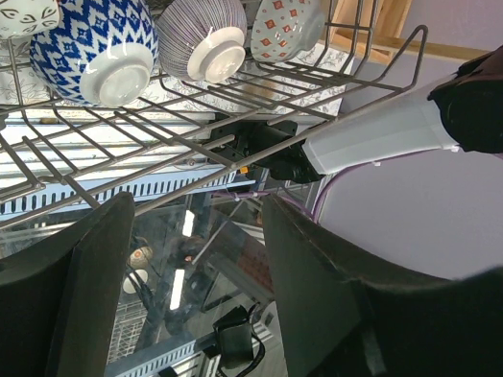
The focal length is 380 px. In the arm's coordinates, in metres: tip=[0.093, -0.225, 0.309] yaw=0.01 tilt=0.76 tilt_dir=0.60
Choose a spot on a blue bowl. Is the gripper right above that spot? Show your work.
Blue bowl: at (95, 59)
Spot straight below the gripper: (14, 70)
Offset right in the image ≈ 0.043 m
Offset up in the image ≈ 0.016 m
Image right, in the arm's axes = (cos(yaw), sin(yaw)) = (cos(0.01), sin(0.01)) = (1.000, 0.010)
Image up, in the arm's axes = (-sin(yaw), cos(yaw)) = (-0.010, 1.000)
Move = offset right * image right + offset up * image up = 0.043 * (1.000, 0.010) + 0.016 * (-0.010, 1.000) = (0.043, 0.016) m
Goal = tip + move = (0.093, -0.225) + (0.043, 0.016) = (0.136, -0.209) m
Distance to move = sqrt(0.043^2 + 0.016^2) = 0.046 m
Lined up (within 0.02 m)? 0.046 >= 0.02, so no
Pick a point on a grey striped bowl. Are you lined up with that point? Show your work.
Grey striped bowl: at (206, 9)
Spot straight below the gripper: (14, 70)
Offset right in the image ≈ 0.161 m
Offset up in the image ≈ 0.044 m
Image right, in the arm's axes = (cos(yaw), sin(yaw)) = (cos(0.01), sin(0.01)) = (1.000, 0.010)
Image up, in the arm's axes = (-sin(yaw), cos(yaw)) = (-0.010, 1.000)
Move = offset right * image right + offset up * image up = 0.161 * (1.000, 0.010) + 0.044 * (-0.010, 1.000) = (0.161, 0.046) m
Goal = tip + move = (0.093, -0.225) + (0.161, 0.046) = (0.254, -0.179) m
Distance to move = sqrt(0.161^2 + 0.046^2) = 0.167 m
Lined up (within 0.02 m)? 0.167 >= 0.02, so no
